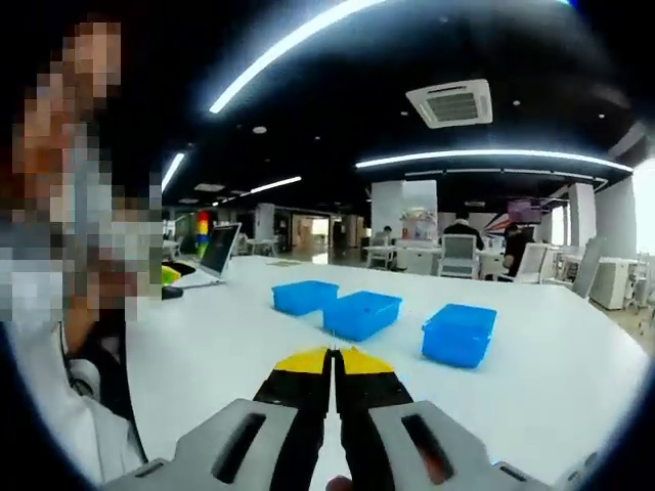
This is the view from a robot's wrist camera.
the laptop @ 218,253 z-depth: 0.910m.
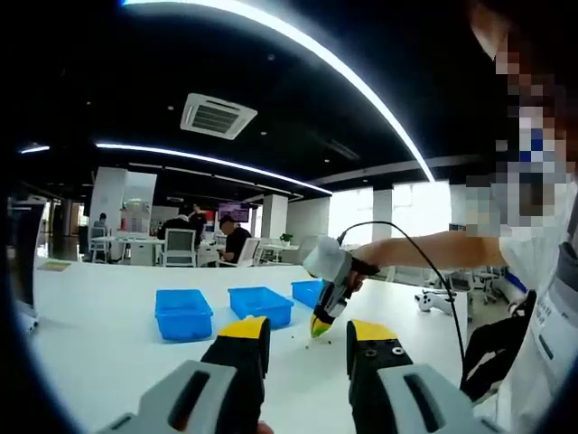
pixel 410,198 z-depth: 3.907m.
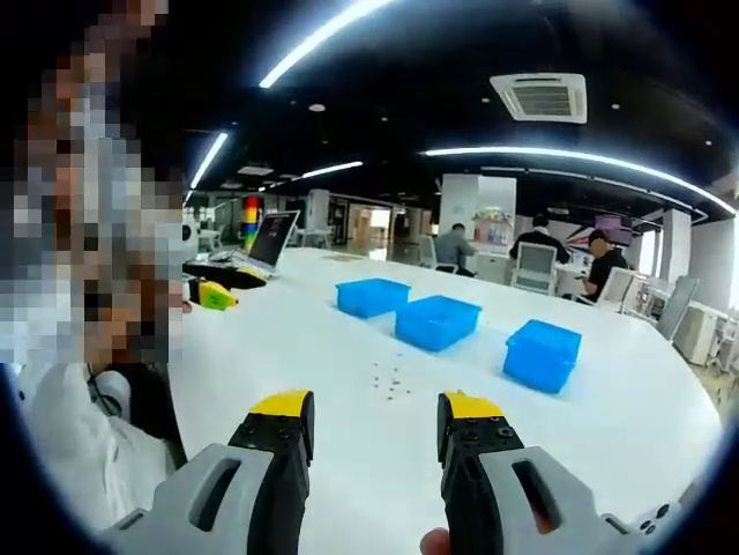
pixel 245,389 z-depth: 0.268m.
